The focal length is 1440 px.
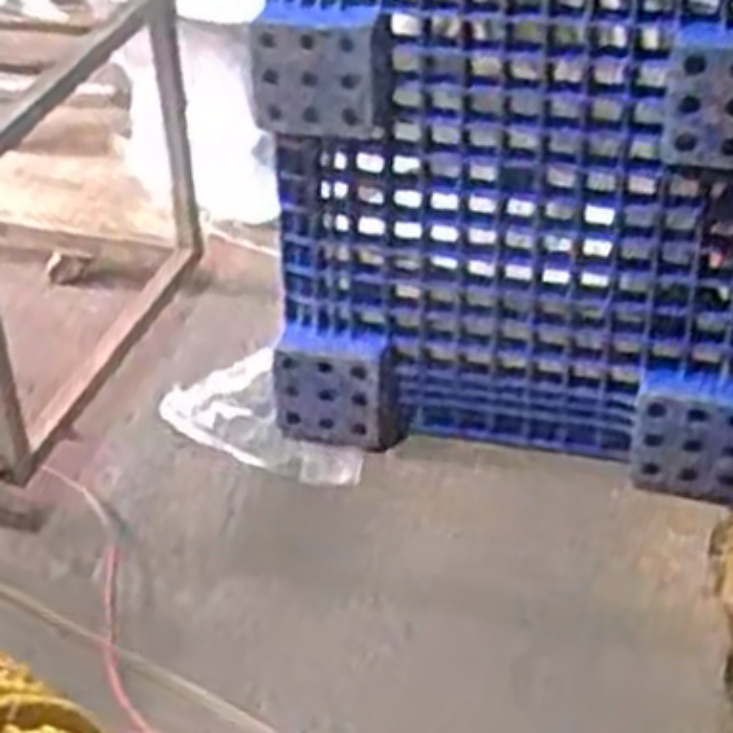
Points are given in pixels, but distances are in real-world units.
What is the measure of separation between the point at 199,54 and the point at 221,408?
49.8cm

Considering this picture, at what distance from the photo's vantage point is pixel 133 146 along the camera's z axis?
8.405ft

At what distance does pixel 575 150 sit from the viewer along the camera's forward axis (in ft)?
5.667

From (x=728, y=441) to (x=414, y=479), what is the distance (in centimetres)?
39.1

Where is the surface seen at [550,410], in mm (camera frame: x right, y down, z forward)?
(237, 57, 1889)

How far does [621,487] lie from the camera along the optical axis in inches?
73.60

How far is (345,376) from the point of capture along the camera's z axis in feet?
6.194

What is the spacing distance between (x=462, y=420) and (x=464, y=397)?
0.110 ft

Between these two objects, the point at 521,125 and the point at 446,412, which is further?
the point at 446,412

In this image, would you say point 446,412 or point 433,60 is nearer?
point 433,60

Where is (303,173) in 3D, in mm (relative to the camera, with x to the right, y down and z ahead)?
(-79, -240, 1780)

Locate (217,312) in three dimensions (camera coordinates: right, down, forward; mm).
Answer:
(-236, -85, 2250)

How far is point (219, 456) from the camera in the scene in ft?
6.210

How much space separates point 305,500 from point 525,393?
1.047ft

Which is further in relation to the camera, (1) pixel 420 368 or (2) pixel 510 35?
(1) pixel 420 368

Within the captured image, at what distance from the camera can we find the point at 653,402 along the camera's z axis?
6.008 feet

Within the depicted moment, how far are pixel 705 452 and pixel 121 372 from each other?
76.7cm

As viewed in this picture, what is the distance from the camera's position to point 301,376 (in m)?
1.919

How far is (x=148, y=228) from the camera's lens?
2.297 m

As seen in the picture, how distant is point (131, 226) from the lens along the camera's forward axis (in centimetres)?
231.7

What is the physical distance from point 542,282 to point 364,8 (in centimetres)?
41.0
